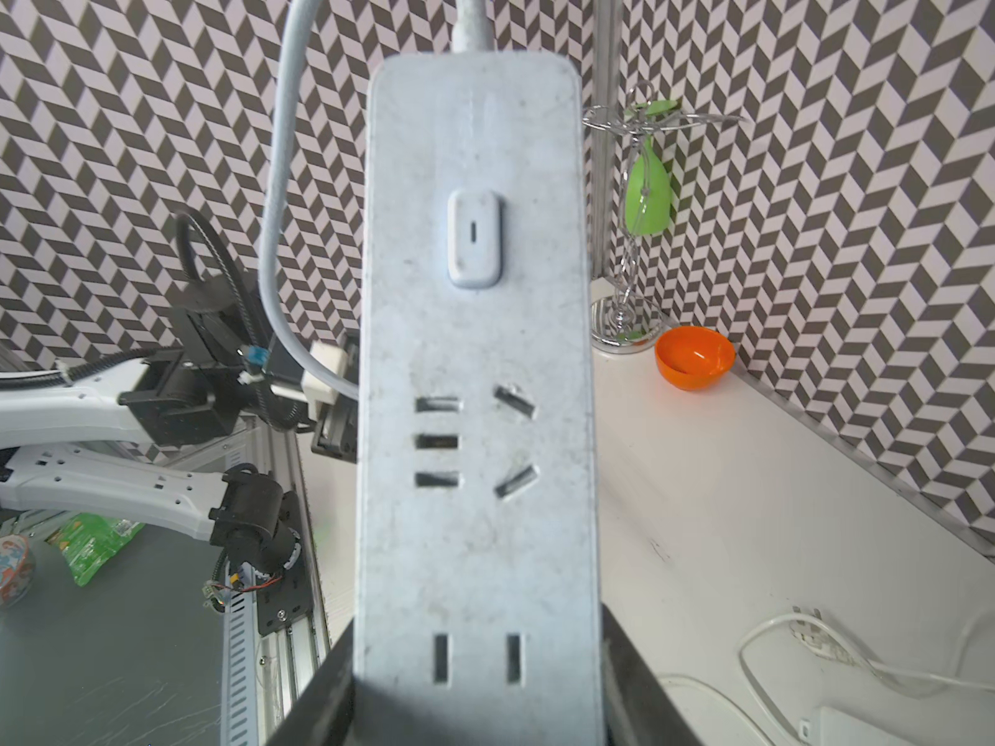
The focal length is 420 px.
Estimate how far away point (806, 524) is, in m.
0.52
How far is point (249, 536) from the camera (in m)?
0.49
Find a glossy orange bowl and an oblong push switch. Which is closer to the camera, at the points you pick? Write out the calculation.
Glossy orange bowl: pixel (694, 353), depth: about 68.1 cm
Oblong push switch: pixel (474, 206), depth: about 8.3 cm
Depths: 8.3 < 68.1
Closer to the camera: oblong push switch
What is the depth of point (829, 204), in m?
0.45
